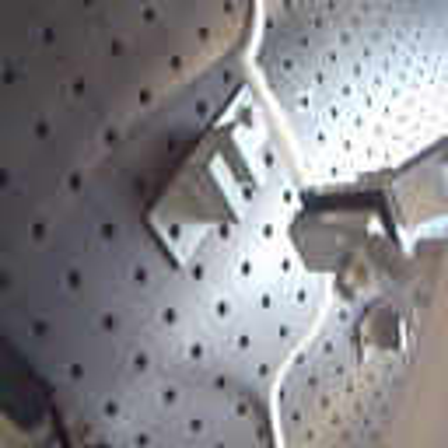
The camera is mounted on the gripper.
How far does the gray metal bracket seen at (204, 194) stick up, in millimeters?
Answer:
Its top is 30 mm up.
